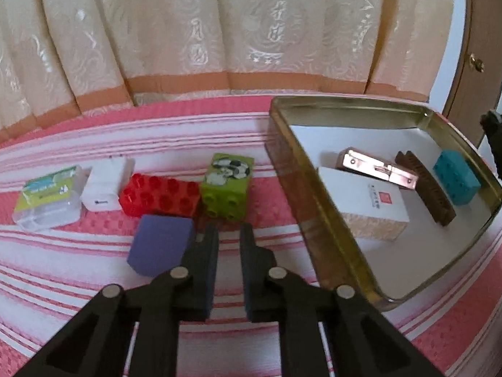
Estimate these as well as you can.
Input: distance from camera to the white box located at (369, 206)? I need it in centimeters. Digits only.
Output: 13.0
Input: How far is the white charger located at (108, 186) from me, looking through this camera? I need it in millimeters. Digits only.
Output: 164
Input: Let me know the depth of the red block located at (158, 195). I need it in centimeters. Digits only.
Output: 16.0
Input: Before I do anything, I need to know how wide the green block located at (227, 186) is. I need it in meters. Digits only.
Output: 0.032
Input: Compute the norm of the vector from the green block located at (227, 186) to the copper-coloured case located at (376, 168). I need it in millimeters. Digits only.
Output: 120
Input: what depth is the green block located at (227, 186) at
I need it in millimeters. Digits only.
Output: 146
